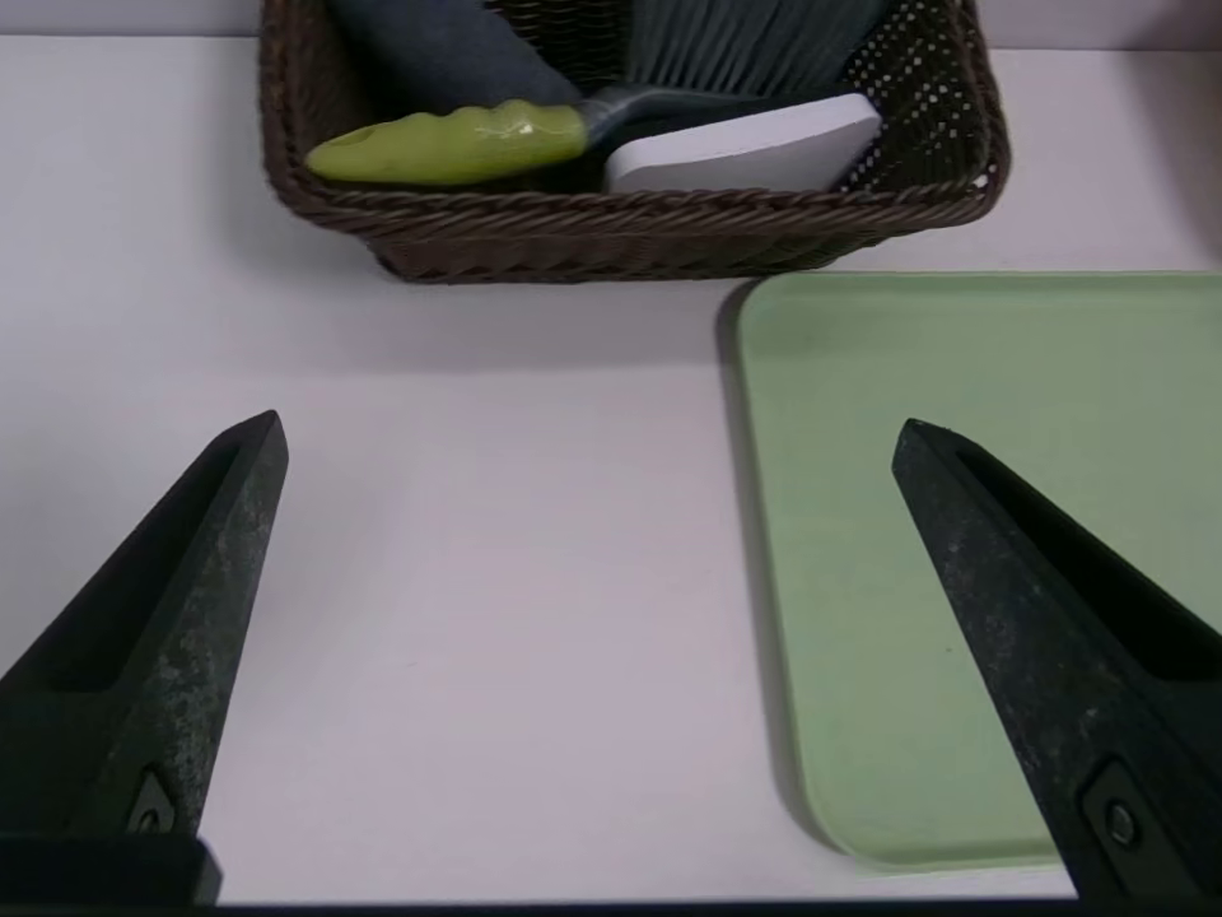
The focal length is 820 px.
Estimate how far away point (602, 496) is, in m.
0.372
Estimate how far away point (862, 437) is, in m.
0.386
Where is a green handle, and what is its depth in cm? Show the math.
Position in the image: (447, 144)
Endpoints: (441, 114), (450, 185)
Apparent size = sqrt((450 - 441)**2 + (185 - 114)**2) = 72 px
Real size ~ 2.7 cm
Distance = focal length * real size / apparent size = 820 * 2.7 / 72 = 30.8 cm
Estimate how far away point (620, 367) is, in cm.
39.6
